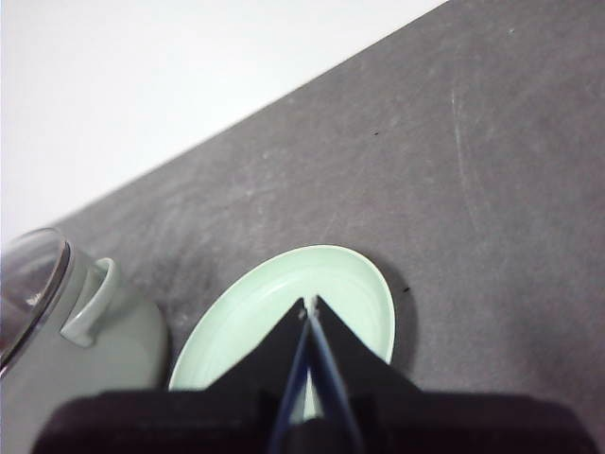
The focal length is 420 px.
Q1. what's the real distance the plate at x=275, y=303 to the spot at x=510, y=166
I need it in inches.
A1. 9.3 inches

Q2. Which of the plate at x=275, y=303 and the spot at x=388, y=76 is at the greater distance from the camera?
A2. The spot at x=388, y=76

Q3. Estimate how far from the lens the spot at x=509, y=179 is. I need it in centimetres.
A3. 35.2 centimetres

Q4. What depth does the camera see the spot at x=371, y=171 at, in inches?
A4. 18.3 inches

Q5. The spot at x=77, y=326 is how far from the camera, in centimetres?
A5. 31.1 centimetres

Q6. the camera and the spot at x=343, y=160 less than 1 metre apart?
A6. Yes

